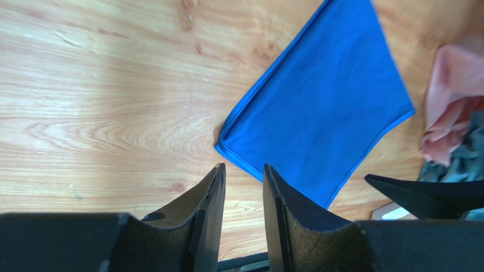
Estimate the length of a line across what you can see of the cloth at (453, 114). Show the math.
Real size ~ 22.9 cm
Endpoints: (447, 165), (463, 40)
Apparent size = sqrt((463 - 447)**2 + (165 - 40)**2) = 126 px
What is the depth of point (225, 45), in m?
0.232
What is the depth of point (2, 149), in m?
0.179
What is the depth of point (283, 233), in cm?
6.9
